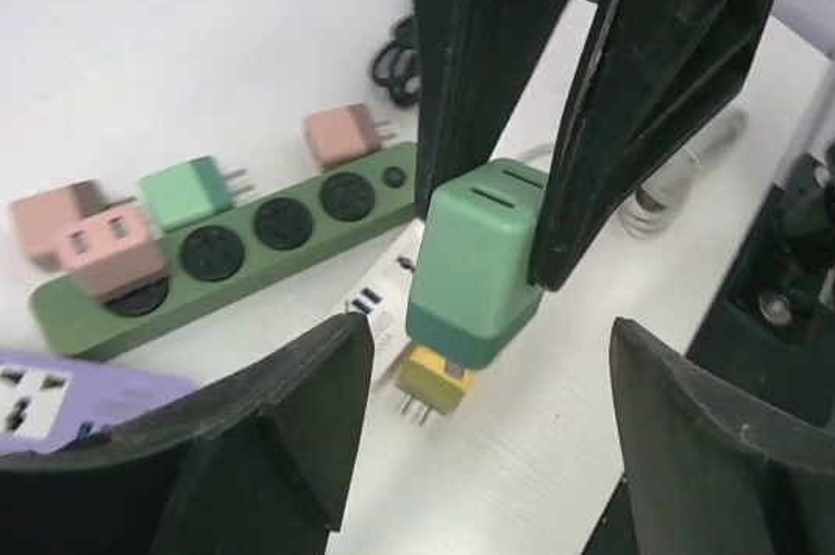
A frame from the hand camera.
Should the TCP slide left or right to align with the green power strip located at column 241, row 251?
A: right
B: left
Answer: B
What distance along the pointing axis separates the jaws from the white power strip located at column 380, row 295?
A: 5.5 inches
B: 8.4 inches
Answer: A
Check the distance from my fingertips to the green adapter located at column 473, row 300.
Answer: 0.3 inches
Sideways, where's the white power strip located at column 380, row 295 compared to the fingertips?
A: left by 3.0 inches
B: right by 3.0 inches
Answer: A
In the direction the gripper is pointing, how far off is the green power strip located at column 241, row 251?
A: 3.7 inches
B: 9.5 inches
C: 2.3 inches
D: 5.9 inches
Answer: D
